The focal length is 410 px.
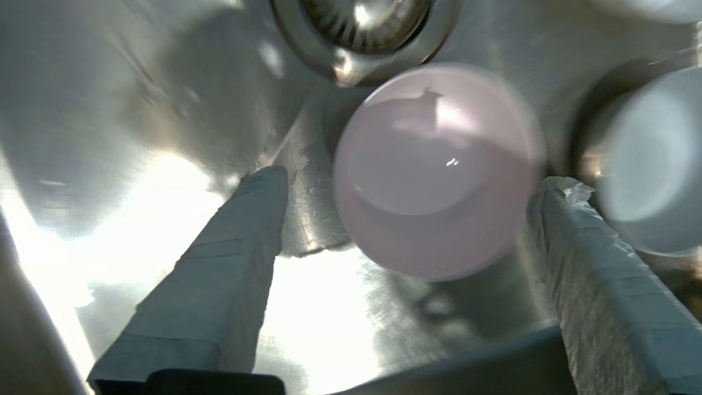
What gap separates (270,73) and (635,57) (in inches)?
10.35

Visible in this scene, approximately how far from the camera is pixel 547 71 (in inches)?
11.27

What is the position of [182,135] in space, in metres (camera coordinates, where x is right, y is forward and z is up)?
(-0.107, 0.267, 0.039)

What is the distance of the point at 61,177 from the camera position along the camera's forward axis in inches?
10.04

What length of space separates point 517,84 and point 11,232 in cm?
34.0

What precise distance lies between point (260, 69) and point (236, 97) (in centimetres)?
2.3

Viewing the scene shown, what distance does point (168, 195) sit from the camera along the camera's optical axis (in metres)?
0.269

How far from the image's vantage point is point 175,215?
269 millimetres

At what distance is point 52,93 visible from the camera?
0.242 m

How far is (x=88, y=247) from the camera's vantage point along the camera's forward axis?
10.39 inches

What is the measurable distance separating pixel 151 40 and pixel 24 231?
13.9cm

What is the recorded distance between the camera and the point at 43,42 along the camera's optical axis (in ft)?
0.760

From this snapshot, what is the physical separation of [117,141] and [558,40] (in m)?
0.300

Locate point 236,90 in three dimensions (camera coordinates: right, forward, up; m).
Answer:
(-0.073, 0.267, 0.068)

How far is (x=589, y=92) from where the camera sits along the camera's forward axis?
0.966 ft

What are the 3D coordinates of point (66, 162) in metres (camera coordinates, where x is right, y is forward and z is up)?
(-0.171, 0.254, 0.021)

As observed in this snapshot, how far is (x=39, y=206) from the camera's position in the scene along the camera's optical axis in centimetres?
25.4

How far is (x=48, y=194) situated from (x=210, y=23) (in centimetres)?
14.2
